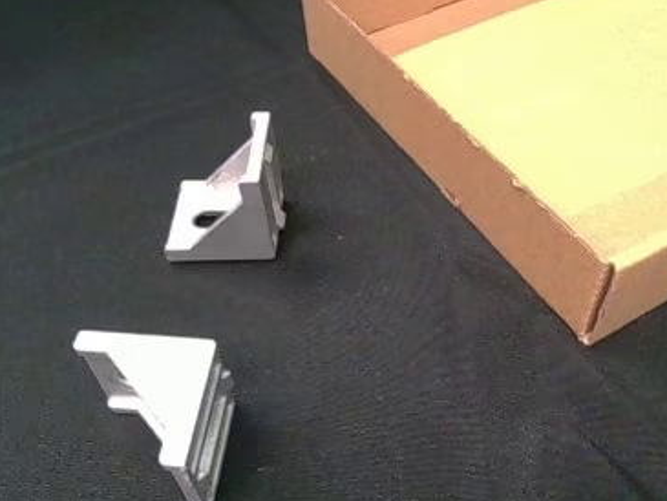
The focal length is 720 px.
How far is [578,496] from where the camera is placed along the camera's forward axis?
0.662 ft

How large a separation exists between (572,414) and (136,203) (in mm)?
182

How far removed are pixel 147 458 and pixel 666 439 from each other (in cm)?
16.0

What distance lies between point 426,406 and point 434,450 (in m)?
0.015

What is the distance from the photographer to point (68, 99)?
33.7 cm

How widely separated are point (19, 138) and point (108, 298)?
10.3 centimetres

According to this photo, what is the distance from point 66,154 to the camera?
31.3cm

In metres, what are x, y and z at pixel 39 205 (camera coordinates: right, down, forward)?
(-0.114, -0.017, 0.295)

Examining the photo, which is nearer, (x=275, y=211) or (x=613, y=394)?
(x=613, y=394)

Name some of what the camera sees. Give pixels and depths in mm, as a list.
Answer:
- box (439, 121): 261 mm

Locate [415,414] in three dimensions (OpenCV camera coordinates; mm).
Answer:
(26, 52, 223)

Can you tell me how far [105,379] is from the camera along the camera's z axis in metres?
0.221

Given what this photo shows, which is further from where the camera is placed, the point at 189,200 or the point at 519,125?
the point at 519,125

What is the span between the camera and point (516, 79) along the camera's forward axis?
1.073 feet

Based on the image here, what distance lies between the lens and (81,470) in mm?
220

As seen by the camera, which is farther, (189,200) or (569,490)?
(189,200)

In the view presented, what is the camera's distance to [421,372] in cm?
23.3

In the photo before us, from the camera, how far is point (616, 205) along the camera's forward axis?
273 mm
